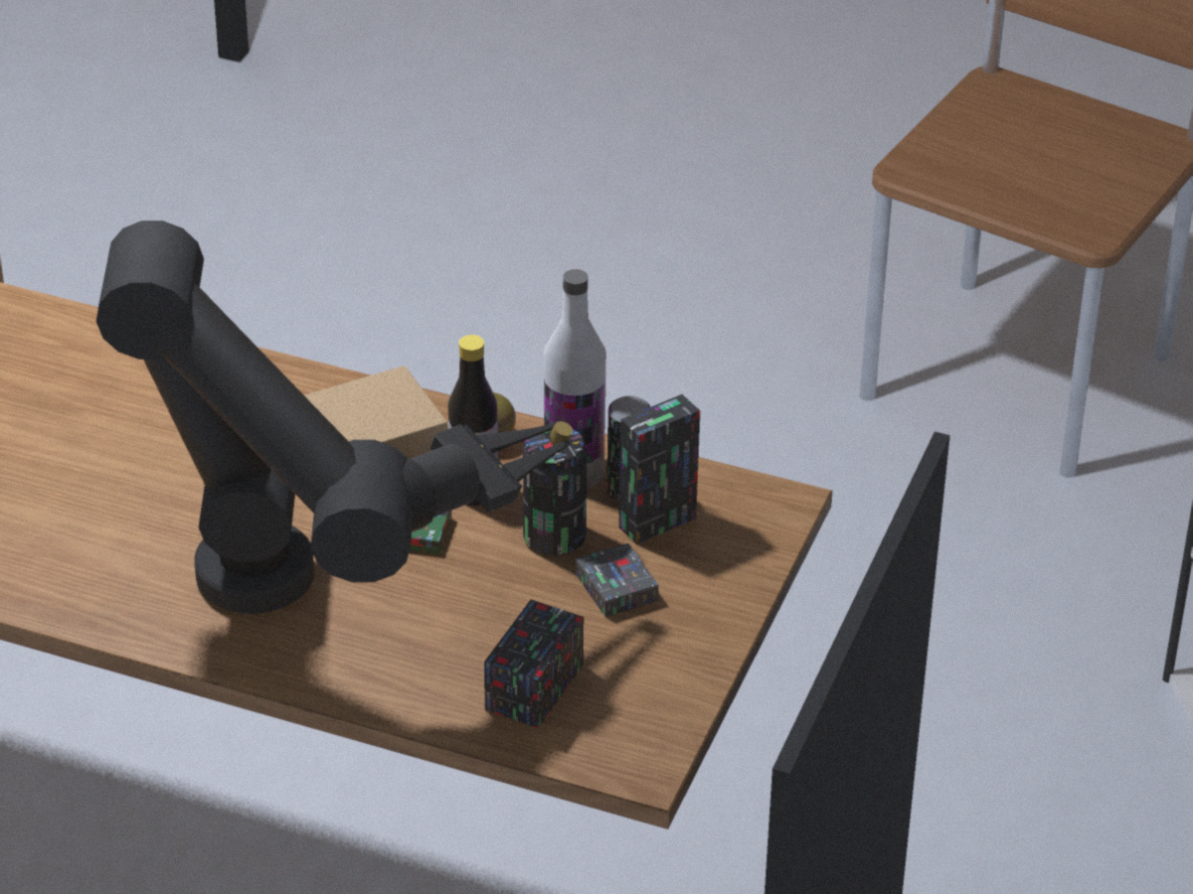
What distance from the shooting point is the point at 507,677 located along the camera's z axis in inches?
142.28

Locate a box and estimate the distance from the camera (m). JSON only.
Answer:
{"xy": [658, 468], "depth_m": 3.834}

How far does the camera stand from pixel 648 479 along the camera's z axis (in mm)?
3834

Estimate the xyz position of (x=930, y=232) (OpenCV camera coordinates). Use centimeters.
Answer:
(61.3, -39.4, 588.3)

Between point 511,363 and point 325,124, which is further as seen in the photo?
point 325,124

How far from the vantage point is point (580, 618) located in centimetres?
367.2

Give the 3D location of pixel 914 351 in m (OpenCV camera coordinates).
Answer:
(0.557, -0.168, 5.607)

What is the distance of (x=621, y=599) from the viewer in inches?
148.86

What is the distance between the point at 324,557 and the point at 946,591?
186.3 centimetres

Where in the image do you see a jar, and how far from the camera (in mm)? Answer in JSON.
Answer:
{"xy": [556, 497], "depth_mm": 3806}

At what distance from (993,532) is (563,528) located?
1.555m

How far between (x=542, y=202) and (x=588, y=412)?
209.5 cm

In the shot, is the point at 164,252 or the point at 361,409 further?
the point at 361,409

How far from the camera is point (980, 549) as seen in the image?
5200mm

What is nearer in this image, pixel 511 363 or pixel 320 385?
pixel 320 385

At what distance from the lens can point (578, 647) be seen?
3688 millimetres

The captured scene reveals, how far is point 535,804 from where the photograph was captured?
4747 mm

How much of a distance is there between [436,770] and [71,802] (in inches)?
21.42

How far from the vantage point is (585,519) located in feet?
12.675
